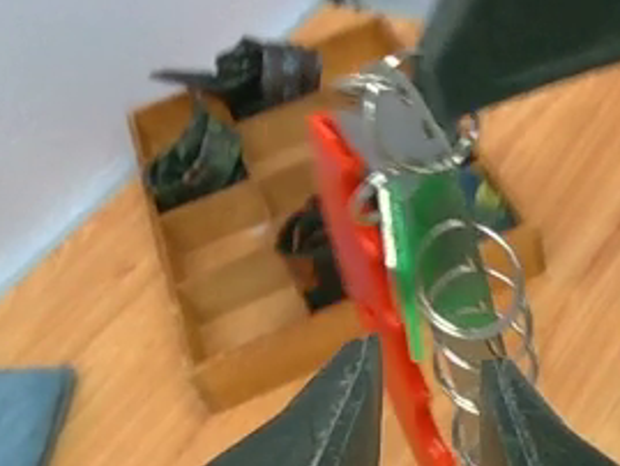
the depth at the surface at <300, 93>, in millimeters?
I'd say 809 millimeters.

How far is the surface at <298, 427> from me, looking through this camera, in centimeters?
Estimated at 10.6 centimeters.

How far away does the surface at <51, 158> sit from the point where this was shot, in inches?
33.3 inches.

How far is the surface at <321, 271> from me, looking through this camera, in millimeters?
613 millimeters from the camera.

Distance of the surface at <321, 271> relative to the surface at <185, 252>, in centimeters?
Just about 18.4 centimeters.

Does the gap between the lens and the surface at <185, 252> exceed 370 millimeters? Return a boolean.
True

